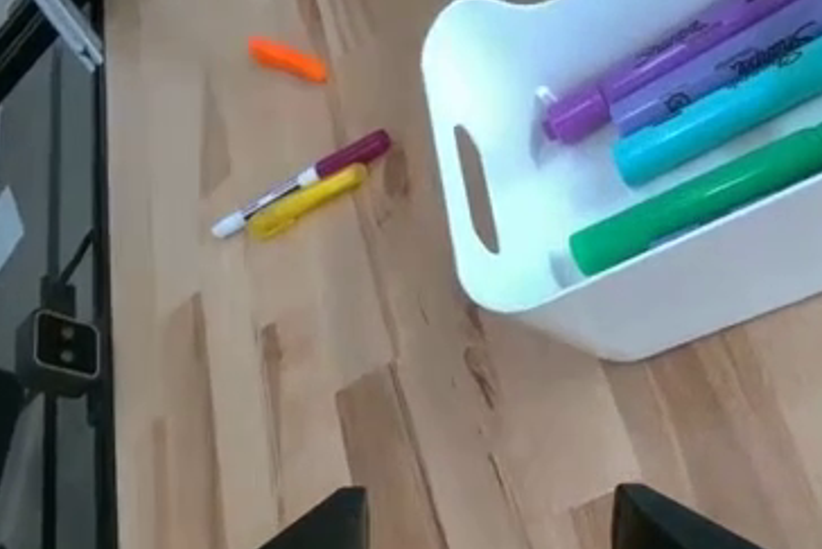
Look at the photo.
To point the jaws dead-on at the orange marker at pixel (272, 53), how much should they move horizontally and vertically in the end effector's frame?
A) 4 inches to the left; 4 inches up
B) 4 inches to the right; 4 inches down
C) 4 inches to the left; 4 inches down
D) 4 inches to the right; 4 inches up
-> A)
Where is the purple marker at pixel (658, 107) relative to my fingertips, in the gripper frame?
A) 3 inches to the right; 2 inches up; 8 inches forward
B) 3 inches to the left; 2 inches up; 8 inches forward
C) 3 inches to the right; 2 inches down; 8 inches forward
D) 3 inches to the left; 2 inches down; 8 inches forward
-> A)
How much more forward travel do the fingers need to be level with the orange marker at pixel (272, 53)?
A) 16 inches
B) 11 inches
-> A)
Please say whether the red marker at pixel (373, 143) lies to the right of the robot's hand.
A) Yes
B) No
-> B)
